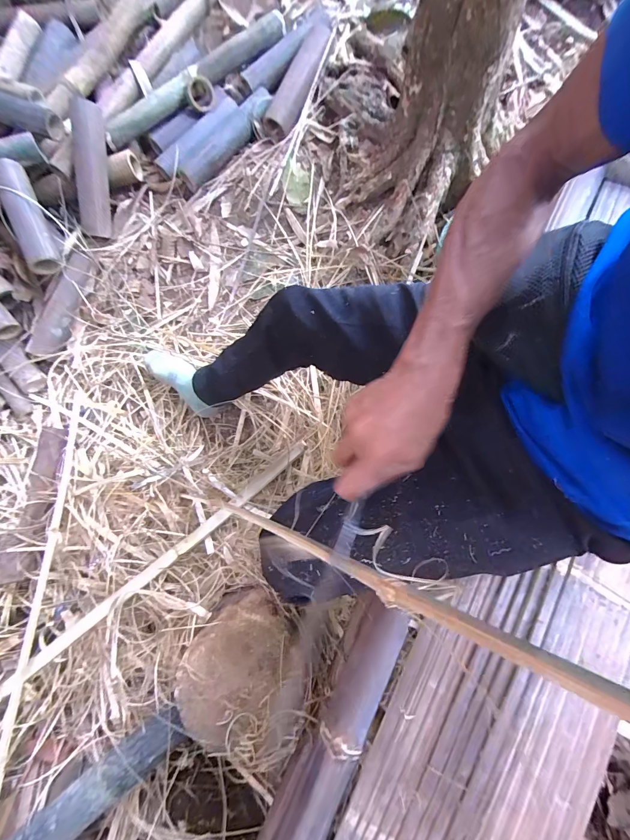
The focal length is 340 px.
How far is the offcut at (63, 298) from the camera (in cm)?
98.3
